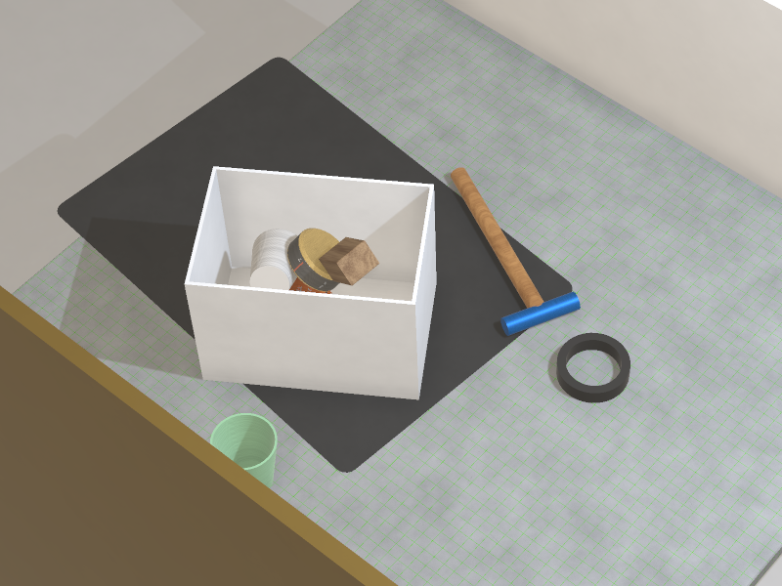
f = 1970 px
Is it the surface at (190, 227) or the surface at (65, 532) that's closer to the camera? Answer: The surface at (65, 532).
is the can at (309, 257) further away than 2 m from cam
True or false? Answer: True.
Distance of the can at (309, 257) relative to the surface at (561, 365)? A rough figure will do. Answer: ~0.4 m.
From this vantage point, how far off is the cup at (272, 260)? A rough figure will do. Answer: ~2.6 m.
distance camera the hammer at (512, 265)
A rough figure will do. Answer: ~2.8 m.
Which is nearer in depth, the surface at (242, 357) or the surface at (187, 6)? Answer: The surface at (242, 357).
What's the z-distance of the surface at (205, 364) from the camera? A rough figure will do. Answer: ~2.7 m.
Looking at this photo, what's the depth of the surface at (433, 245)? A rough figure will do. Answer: ~2.7 m.
